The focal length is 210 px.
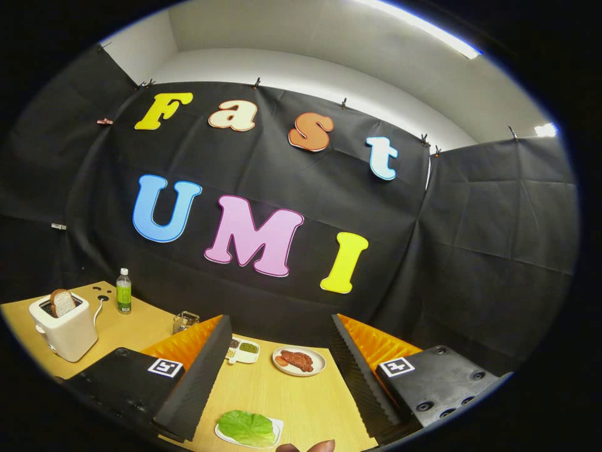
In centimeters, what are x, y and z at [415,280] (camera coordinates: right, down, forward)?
(57.3, 30.2, 87.5)

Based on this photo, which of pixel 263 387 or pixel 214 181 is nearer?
pixel 263 387

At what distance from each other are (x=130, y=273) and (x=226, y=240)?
52.9cm

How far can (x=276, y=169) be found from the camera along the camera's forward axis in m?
0.861

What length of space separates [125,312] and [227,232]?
58.4 centimetres

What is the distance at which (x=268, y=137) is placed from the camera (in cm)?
87.0

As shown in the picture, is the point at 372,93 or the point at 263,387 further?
the point at 372,93

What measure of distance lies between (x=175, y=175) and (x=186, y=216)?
23.4 centimetres

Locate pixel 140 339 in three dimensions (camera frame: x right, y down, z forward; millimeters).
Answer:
(-514, 423, 410)

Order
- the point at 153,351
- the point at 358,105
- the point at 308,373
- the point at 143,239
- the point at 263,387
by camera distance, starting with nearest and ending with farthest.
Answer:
the point at 153,351 < the point at 263,387 < the point at 308,373 < the point at 143,239 < the point at 358,105

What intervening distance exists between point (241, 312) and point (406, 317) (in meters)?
0.772

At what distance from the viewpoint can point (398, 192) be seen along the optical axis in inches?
37.88

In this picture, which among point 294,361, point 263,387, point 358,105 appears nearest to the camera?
point 263,387

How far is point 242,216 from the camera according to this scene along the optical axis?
2.676ft

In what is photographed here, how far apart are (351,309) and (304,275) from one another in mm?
303

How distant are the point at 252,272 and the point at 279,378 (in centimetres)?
49.0

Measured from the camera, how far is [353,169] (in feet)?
3.038

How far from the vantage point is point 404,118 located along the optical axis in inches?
43.48

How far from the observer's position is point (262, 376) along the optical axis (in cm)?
46.0

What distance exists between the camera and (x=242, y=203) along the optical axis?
82.0 centimetres

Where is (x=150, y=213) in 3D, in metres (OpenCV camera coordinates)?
(-0.670, -0.071, 0.741)

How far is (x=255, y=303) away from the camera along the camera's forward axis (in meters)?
0.787

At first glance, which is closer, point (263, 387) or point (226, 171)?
point (263, 387)
